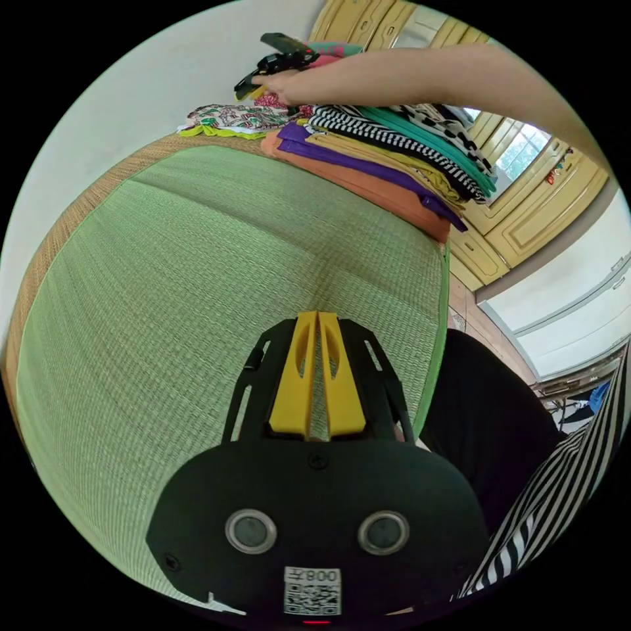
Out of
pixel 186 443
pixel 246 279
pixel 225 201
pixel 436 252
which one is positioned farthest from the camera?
pixel 436 252

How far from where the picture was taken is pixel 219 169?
0.806ft

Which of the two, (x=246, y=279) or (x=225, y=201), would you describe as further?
(x=225, y=201)

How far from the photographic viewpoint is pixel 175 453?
95 mm

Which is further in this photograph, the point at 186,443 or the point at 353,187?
the point at 353,187

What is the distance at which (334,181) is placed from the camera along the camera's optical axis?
279 mm

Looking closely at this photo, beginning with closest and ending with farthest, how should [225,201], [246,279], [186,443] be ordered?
[186,443] → [246,279] → [225,201]

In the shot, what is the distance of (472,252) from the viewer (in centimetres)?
93.1

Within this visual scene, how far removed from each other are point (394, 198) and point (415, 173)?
2.41 inches

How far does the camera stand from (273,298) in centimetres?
16.4

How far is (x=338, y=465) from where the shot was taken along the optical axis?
0.05 meters

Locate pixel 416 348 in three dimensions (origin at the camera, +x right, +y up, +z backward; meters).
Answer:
(0.103, -0.027, -0.177)

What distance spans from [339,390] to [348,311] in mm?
109

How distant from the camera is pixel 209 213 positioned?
19.2cm

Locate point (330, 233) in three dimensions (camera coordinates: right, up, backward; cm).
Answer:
(1.6, 11.1, -21.8)

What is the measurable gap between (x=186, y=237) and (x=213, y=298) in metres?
0.10

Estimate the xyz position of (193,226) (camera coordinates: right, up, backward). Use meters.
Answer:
(-0.150, 0.115, -0.178)

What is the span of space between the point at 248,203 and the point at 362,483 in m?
0.29

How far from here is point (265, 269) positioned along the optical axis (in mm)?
173

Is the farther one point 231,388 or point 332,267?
point 332,267

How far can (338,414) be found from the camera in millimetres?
66

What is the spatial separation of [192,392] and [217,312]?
0.228 ft

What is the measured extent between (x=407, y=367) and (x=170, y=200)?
39.0 centimetres
